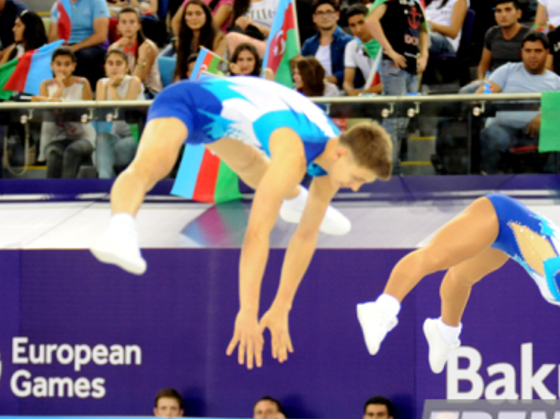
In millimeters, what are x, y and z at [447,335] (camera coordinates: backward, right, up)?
(-15051, 1066, -804)

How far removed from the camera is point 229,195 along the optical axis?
731 inches

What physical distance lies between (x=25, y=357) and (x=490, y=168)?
12.9 ft

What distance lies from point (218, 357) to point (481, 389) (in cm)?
216

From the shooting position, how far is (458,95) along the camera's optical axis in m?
18.1

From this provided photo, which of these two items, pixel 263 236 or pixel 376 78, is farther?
pixel 376 78

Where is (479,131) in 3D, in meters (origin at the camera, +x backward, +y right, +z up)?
(-18.07, 1.52, 0.59)

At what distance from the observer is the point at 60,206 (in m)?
19.4

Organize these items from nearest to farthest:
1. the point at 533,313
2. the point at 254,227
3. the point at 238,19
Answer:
the point at 254,227 < the point at 533,313 < the point at 238,19

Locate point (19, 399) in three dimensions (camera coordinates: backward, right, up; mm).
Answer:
(-18640, -2043, -1494)

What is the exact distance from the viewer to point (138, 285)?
18569 millimetres

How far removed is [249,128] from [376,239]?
4604 millimetres

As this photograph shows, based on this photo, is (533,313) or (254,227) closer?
(254,227)

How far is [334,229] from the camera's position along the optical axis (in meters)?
15.4

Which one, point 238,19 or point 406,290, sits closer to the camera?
point 406,290

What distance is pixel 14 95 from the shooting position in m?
21.2

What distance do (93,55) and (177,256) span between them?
3.24 meters

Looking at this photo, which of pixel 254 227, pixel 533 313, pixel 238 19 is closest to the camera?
pixel 254 227

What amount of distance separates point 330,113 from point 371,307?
4.83 m

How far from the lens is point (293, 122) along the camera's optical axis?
13.5 meters

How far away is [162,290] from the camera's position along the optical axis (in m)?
18.5

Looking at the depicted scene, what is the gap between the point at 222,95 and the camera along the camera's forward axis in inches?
517

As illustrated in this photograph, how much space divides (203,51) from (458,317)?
13.1 feet
